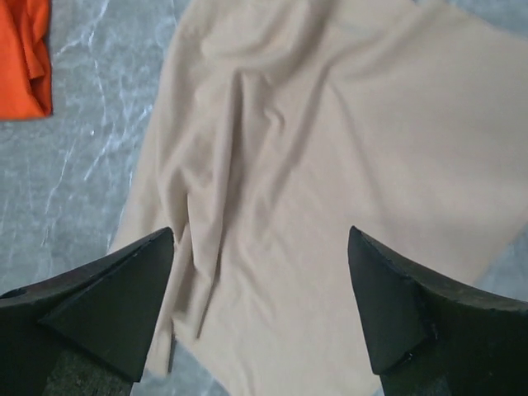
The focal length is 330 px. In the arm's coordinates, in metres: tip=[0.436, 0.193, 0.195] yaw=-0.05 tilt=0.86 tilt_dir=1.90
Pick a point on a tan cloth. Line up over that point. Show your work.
Tan cloth: pixel (312, 119)
Spot straight below the gripper: (340, 200)
Offset right in the image ~ -0.029 m
Offset up in the image ~ 0.079 m
Image right, in the arm's axes = (cos(yaw), sin(yaw)) = (cos(-0.05), sin(-0.05)) = (0.999, -0.050)
Image up, in the arm's axes = (-sin(yaw), cos(yaw)) = (0.050, 0.999)
Move = offset right * image right + offset up * image up = -0.029 * (0.999, -0.050) + 0.079 * (0.050, 0.999) = (-0.025, 0.080) m
New position = tip + move = (0.436, 0.193) + (-0.025, 0.080) = (0.411, 0.273) m
Distance to move = sqrt((-0.025)**2 + 0.080**2) = 0.084 m
Already lined up (within 0.02 m)? 0.084 >= 0.02, so no
